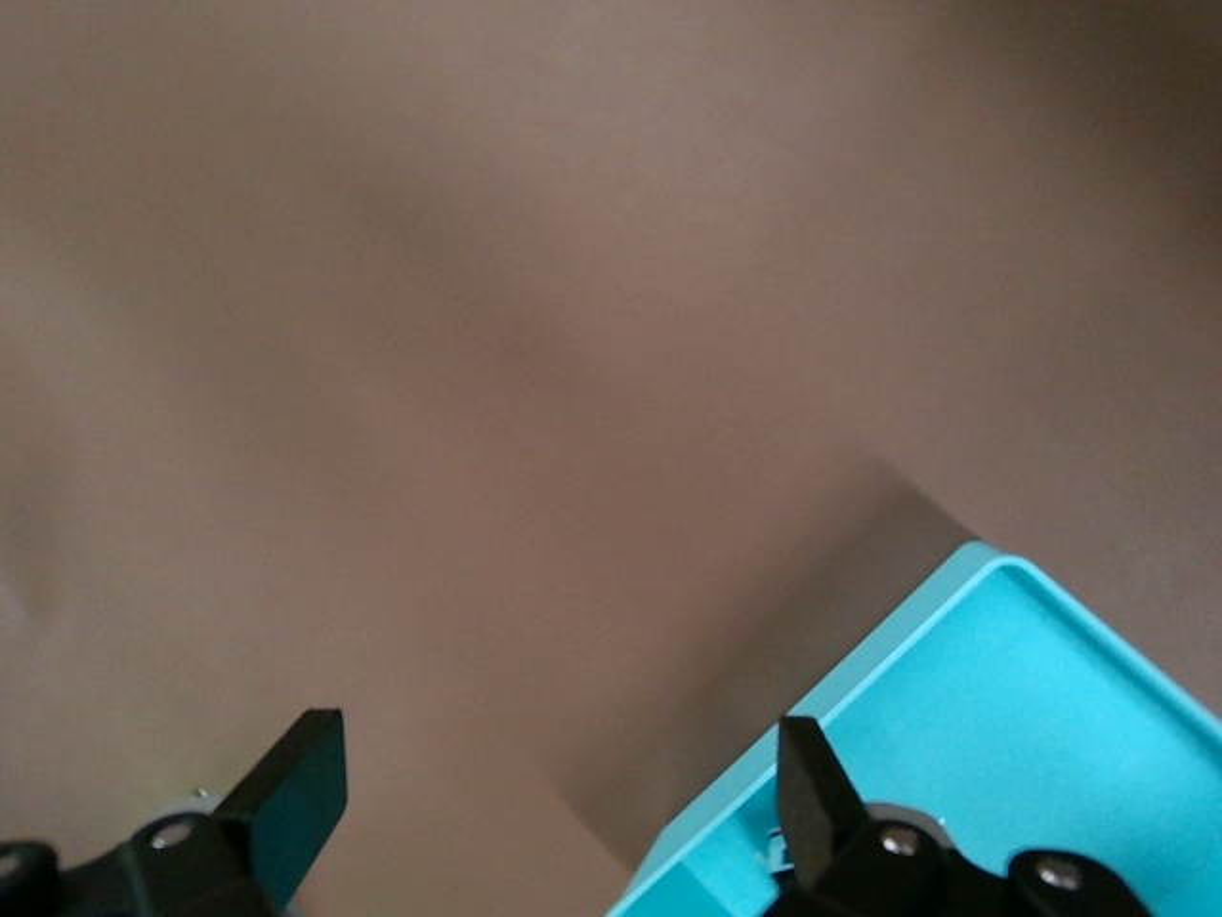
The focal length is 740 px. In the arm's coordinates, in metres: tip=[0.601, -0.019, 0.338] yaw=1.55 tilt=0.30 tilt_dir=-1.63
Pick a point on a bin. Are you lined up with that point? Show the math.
Bin: pixel (993, 747)
Going straight down, the gripper lands at: (737, 511)
Error right in the picture ~ 0.149 m
Error up in the picture ~ -0.136 m
Picture right, in the arm's axes = (cos(yaw), sin(yaw)) = (cos(1.55), sin(1.55)) = (0.021, 1.000)
Picture up, in the arm's axes = (-sin(yaw), cos(yaw)) = (-1.000, 0.021)
Move = error right * picture right + error up * picture up = 0.149 * (0.021, 1.000) + (-0.136) * (-1.000, 0.021) = (0.139, 0.146) m
Goal = tip + move = (0.601, -0.019) + (0.139, 0.146) = (0.740, 0.127) m
Length of the move = sqrt(0.139**2 + 0.146**2) = 0.202 m
Lined up (within 0.02 m)? 0.202 >= 0.02, so no
